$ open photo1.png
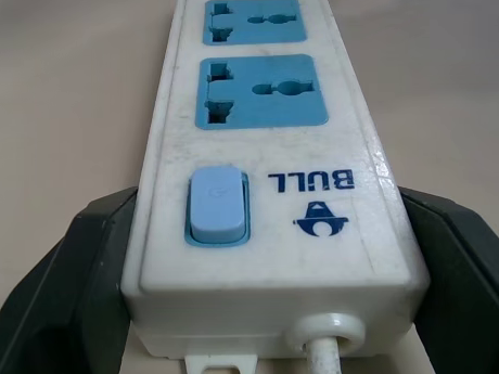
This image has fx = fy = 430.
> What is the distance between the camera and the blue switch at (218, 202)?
Looks like 82 millimeters.
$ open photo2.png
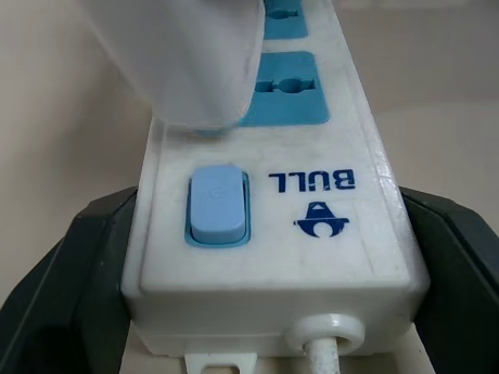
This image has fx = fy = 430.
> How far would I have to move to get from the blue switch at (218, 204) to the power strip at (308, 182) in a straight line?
~20 millimeters
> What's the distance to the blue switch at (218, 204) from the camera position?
Estimated at 83 millimeters.
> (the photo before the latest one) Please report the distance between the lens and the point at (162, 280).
Its depth is about 72 millimeters.
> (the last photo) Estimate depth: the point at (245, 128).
About 99 millimeters from the camera.
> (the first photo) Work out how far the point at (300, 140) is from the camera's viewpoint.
Its depth is about 100 millimeters.
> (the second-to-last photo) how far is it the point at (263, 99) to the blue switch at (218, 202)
Somewhere around 39 millimeters.
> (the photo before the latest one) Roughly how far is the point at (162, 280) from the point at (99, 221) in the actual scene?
Roughly 17 millimeters in a straight line.
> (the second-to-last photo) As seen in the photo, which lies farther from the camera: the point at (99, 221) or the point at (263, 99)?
The point at (263, 99), it's more distant.
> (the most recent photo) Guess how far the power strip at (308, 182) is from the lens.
91 millimeters from the camera.
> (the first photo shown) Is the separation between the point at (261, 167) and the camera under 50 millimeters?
no
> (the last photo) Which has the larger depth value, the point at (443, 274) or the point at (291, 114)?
The point at (291, 114).
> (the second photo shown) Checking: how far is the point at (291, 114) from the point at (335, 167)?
Around 19 millimeters, point to point.
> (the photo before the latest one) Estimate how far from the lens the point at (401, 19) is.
205 millimeters from the camera.
